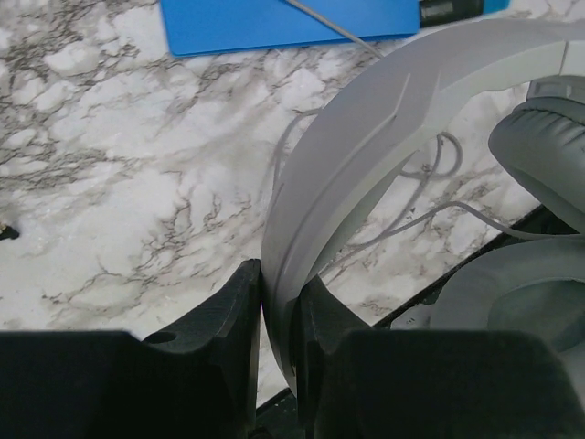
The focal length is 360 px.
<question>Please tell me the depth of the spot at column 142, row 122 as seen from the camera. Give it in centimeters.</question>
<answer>About 30.2 cm from the camera.</answer>
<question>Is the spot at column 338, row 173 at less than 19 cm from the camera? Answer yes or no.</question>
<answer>yes</answer>
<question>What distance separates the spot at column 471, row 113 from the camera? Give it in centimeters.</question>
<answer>Maybe 38.8 cm.</answer>
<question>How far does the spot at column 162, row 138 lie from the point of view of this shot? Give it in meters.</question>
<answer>The camera is 0.309 m from the spot at column 162, row 138.</answer>
